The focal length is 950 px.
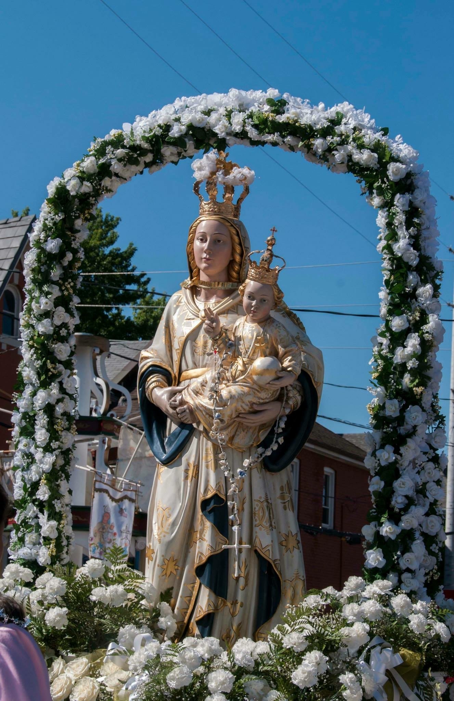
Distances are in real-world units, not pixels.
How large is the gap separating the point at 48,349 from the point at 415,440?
10.2 ft

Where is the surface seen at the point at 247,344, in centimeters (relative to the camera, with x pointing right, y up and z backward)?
(15, 4, -699)

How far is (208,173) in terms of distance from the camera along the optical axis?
7.57 m

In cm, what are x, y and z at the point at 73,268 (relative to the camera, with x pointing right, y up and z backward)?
(-133, 71, -821)

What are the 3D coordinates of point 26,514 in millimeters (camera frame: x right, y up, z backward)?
(-1621, -1327, -7652)

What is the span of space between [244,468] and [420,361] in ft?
5.30

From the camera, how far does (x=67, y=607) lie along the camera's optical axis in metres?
6.27

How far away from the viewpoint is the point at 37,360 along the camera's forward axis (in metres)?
7.96

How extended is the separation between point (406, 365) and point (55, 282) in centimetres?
303

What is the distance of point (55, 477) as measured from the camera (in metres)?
7.72

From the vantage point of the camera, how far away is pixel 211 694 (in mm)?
5285

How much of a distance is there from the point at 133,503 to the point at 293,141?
783 centimetres

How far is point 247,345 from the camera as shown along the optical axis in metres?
6.99

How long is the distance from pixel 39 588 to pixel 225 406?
1.80 m

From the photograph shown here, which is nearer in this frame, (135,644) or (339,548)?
(135,644)

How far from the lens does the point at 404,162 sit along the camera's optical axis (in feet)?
25.0

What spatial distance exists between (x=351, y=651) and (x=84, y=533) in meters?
11.1

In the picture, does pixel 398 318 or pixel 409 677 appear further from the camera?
pixel 398 318

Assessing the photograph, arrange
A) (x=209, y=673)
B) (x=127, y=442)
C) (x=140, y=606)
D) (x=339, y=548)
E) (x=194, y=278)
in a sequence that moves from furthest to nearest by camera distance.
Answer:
1. (x=339, y=548)
2. (x=127, y=442)
3. (x=194, y=278)
4. (x=140, y=606)
5. (x=209, y=673)

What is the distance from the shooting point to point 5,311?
827 inches

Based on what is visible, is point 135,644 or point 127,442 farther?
point 127,442

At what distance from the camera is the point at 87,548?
1627 cm

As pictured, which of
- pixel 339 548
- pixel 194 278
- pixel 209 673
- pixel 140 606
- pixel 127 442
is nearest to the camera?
pixel 209 673
